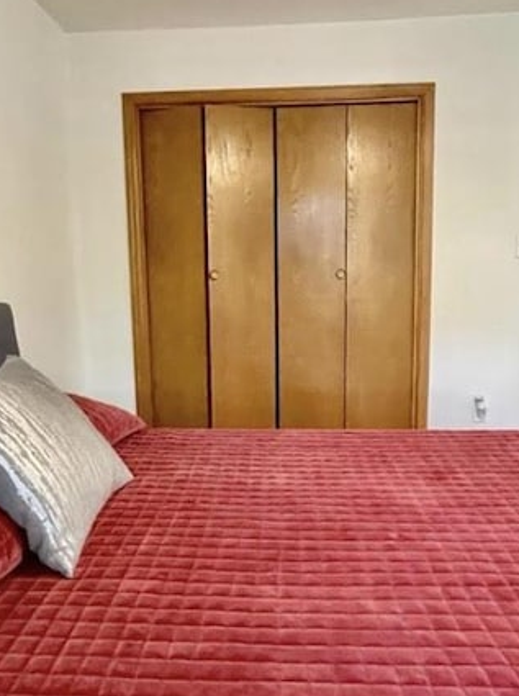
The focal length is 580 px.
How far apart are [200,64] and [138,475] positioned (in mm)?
2276

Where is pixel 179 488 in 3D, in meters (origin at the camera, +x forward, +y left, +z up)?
(1.64, 0.23, -0.40)

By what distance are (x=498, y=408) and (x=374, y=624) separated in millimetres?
2466

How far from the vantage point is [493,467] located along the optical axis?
1.78 metres

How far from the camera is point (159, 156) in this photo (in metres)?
3.15

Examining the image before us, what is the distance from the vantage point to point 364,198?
3123mm

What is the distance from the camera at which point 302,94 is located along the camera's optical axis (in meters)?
3.01

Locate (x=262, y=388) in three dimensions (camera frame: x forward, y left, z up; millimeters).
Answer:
(3313, -14, -231)

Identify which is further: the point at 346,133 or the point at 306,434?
the point at 346,133

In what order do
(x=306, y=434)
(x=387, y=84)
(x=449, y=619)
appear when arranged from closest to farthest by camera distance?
(x=449, y=619) → (x=306, y=434) → (x=387, y=84)

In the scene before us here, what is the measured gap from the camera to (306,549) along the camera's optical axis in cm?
132

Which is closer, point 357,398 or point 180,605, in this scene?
point 180,605

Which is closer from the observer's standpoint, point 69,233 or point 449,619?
point 449,619

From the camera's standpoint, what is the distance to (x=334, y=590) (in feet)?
3.77

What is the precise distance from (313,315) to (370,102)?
116 cm

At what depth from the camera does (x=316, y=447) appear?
1.98 meters

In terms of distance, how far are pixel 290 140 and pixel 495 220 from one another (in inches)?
45.7

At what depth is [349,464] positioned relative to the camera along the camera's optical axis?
6.01 feet

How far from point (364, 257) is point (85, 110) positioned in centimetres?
170

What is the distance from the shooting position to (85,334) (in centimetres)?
328

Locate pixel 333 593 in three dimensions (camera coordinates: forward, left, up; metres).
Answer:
(1.14, -0.14, -0.47)

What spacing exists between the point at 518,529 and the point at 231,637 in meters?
0.76

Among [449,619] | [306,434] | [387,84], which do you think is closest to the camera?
[449,619]
